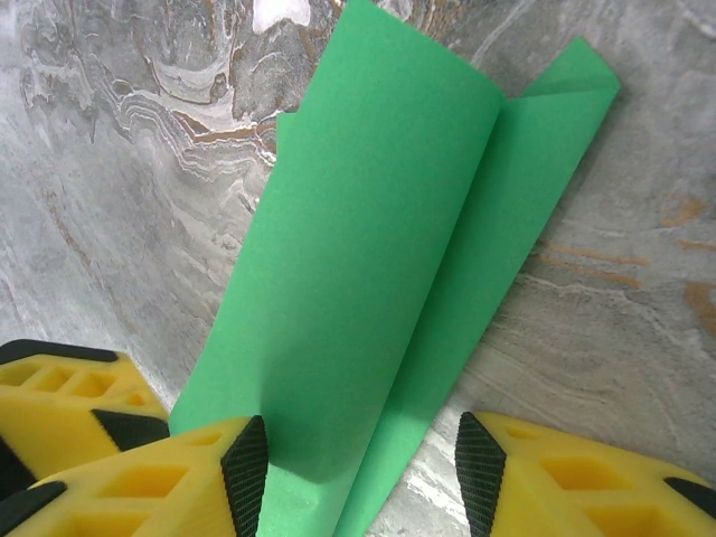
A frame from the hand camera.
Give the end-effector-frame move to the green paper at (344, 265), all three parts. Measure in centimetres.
0 cm to the left, 4 cm up and 0 cm back
